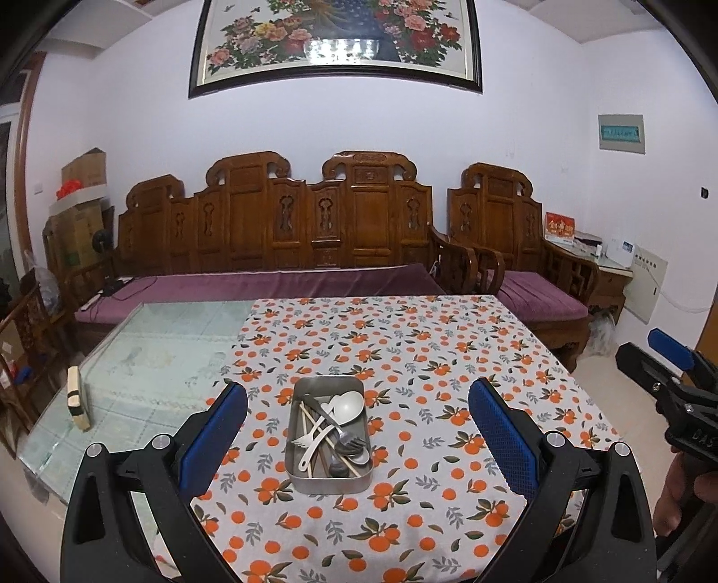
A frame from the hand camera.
Seen from the camera, the metal tray at x=329, y=482 lies at a depth of 30.6 centimetres.
Seen from the camera, the surface at x=536, y=288 lies at a depth of 123.7 centimetres.
Seen from the camera, the table at x=516, y=358 lies at a depth of 60.5 centimetres.
Seen from the camera, the cloth at x=404, y=341 lies at a depth of 68.7 centimetres.
Seen from the camera, the white fork at x=308, y=439 lies at a depth of 40.1 centimetres.
Seen from the camera, the surface at x=324, y=258 lies at a depth of 148.6 centimetres.
A straight line from the white fork at x=308, y=439 to the metal tray at x=329, y=482 would be 10.5 centimetres long.
The depth of the surface at x=270, y=490 is 32.4 centimetres.
